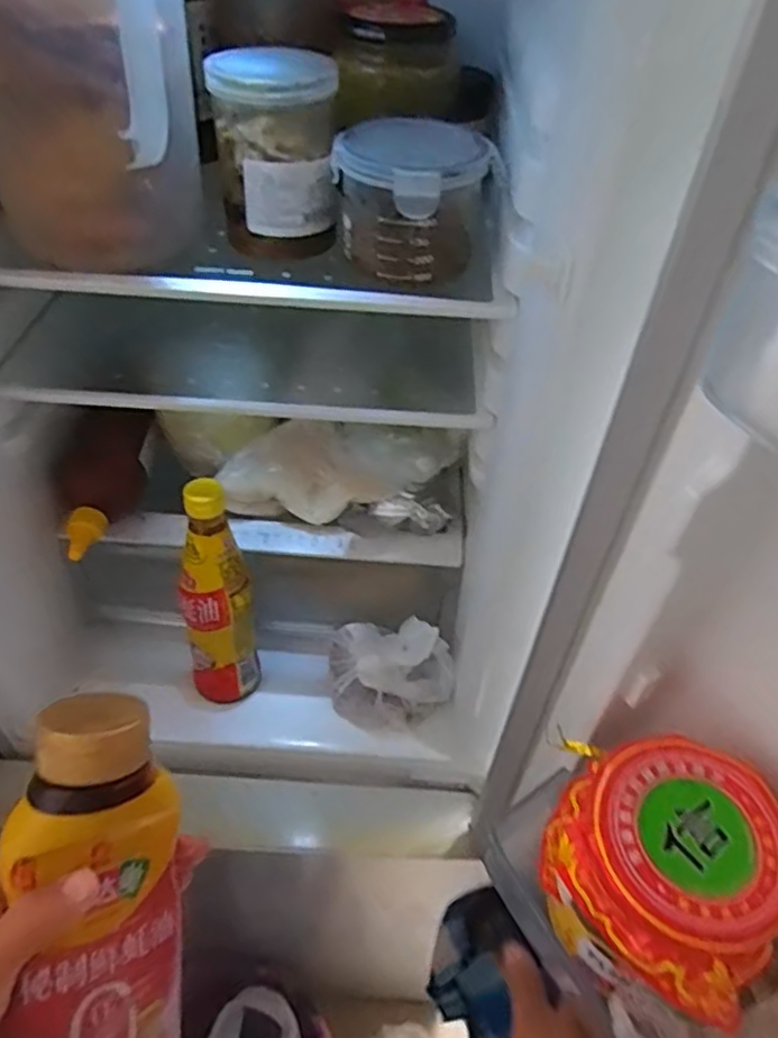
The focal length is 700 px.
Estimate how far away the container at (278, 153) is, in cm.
49.0
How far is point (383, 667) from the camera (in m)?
0.653
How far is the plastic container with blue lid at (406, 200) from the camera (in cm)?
48.5
